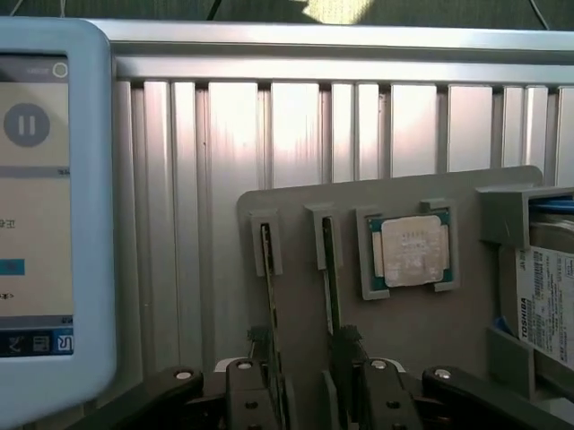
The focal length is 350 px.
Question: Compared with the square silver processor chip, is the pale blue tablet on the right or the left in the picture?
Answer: left

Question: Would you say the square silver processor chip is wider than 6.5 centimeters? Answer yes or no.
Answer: no

